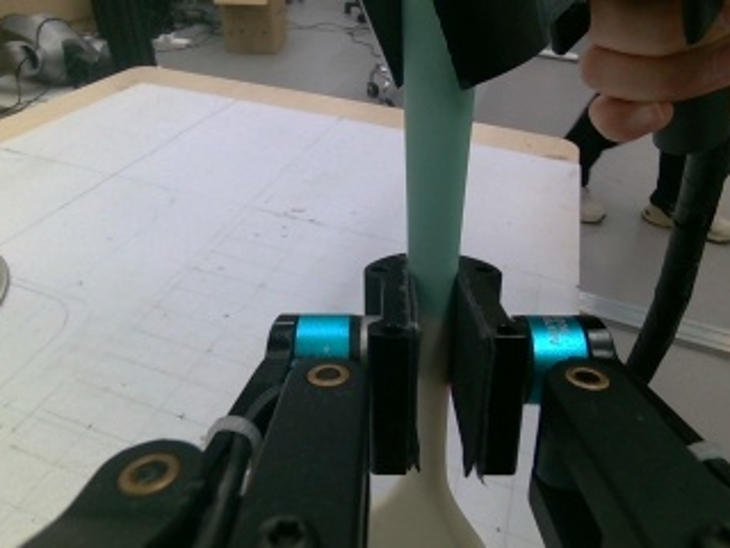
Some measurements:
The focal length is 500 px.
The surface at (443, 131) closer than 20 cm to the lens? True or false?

true

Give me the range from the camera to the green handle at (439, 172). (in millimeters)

Approximately 84 mm.

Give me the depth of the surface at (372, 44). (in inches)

The depth is 119.5 in.

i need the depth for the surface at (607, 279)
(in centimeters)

About 147.2 cm.

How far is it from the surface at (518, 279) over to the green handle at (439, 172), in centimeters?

About 26.2 cm, straight-line.

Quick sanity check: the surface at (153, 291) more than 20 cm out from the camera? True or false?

true

